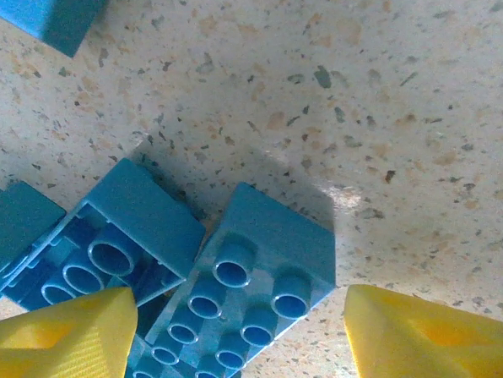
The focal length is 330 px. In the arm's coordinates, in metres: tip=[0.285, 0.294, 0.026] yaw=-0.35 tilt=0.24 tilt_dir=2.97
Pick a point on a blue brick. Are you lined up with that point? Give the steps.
Blue brick: at (132, 238)
Where the gripper would land: (239, 301)
Error right in the image: about -0.023 m
Error up in the image: about 0.026 m
Image right, in the arm's axes = (cos(yaw), sin(yaw)) = (cos(-0.35), sin(-0.35)) = (0.939, -0.343)
Image up, in the arm's axes = (-sin(yaw), cos(yaw)) = (0.343, 0.939)
Move = error right * image right + error up * image up = -0.023 * (0.939, -0.343) + 0.026 * (0.343, 0.939) = (-0.013, 0.032) m
New position = tip + move = (0.285, 0.294) + (-0.013, 0.032) = (0.272, 0.326) m
Length of the move = sqrt((-0.013)^2 + 0.032^2) = 0.035 m
Lined up (within 0.02 m)? 0.035 >= 0.02, so no
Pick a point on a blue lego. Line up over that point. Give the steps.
Blue lego: at (53, 6)
Where the gripper would land: (239, 301)
Error right in the image: about -0.032 m
Error up in the image: about 0.074 m
Image right, in the arm's axes = (cos(yaw), sin(yaw)) = (cos(-0.35), sin(-0.35)) = (0.939, -0.343)
Image up, in the arm's axes = (-sin(yaw), cos(yaw)) = (0.343, 0.939)
Move = error right * image right + error up * image up = -0.032 * (0.939, -0.343) + 0.074 * (0.343, 0.939) = (-0.005, 0.080) m
New position = tip + move = (0.285, 0.294) + (-0.005, 0.080) = (0.280, 0.374) m
Length of the move = sqrt((-0.005)^2 + 0.080^2) = 0.080 m
Already lined up (within 0.02 m)? 0.080 >= 0.02, so no
